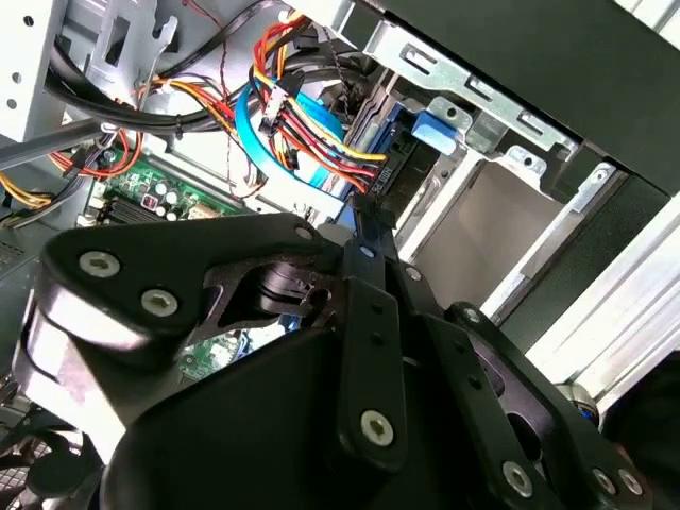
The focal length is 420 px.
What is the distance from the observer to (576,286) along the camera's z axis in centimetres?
16.7

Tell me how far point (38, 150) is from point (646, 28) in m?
0.275

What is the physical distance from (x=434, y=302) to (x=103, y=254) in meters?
0.083

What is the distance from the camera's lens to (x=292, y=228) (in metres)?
0.111

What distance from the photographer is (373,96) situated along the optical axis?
24.5 centimetres

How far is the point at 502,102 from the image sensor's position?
143 mm

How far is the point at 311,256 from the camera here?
0.111m

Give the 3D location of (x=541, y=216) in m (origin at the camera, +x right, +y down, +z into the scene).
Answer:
(0.097, -0.018, 0.201)

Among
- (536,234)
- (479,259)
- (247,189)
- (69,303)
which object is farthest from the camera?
(247,189)

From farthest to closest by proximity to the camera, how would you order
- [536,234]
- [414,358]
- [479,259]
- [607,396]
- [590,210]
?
[607,396], [479,259], [536,234], [590,210], [414,358]

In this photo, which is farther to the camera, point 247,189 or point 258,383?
point 247,189

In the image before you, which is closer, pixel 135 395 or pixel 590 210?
pixel 135 395

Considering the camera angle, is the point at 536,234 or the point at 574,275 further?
the point at 536,234

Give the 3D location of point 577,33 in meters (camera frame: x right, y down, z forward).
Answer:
(0.075, -0.069, 0.130)

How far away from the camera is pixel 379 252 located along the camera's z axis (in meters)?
0.133

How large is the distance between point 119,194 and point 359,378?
31.0 cm

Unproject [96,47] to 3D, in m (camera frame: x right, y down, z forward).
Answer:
(-0.138, -0.117, 0.237)

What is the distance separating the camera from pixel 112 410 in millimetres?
66

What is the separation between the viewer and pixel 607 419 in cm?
40.6

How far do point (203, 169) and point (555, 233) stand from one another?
25.1 cm

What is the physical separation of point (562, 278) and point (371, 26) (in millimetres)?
119

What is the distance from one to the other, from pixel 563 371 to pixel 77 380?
435 millimetres

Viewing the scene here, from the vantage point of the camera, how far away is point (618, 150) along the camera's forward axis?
0.145 m
